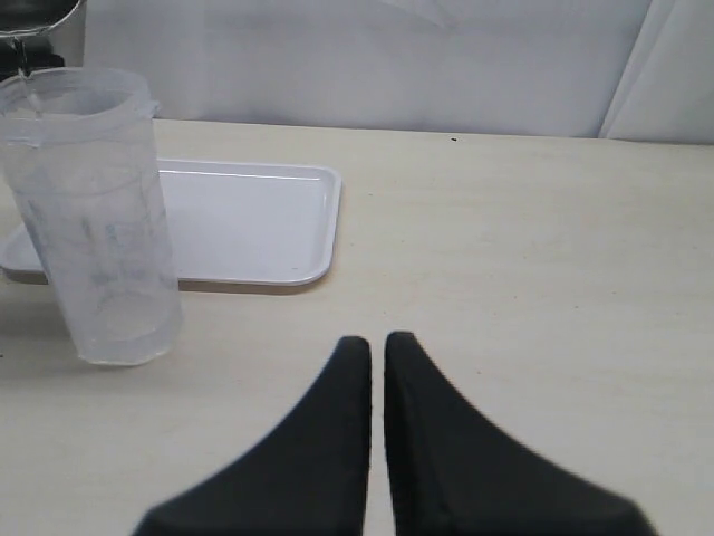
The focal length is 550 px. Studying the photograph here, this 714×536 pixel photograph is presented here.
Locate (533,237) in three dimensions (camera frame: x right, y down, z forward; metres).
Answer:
(0.168, -0.009, 0.521)

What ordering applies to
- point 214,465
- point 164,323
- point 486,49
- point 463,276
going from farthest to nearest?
1. point 486,49
2. point 463,276
3. point 164,323
4. point 214,465

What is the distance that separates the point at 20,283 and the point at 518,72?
0.567 m

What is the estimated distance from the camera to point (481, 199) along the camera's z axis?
0.577 m

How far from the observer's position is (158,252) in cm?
34.7

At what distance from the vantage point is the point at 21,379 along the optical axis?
0.362 meters

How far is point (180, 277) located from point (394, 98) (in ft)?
1.246

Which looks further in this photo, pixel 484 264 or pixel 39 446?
pixel 484 264

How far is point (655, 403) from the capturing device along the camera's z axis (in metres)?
0.364

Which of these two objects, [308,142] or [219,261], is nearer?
[219,261]

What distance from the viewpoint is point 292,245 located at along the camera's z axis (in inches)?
19.52

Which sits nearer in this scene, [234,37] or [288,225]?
[288,225]

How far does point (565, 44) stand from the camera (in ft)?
2.113

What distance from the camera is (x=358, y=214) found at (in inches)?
21.40

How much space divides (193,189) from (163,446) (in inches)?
12.15

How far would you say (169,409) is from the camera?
346 millimetres

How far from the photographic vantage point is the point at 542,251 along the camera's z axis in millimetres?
501

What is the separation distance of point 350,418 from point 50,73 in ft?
1.035

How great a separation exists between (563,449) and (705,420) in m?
0.101

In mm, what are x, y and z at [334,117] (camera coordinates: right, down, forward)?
(-28, -166, 712)

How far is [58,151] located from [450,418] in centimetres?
25.9

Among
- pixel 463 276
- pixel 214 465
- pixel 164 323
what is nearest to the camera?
pixel 214 465

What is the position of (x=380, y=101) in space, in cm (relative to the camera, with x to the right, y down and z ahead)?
(3.2, -18.4, 69.5)
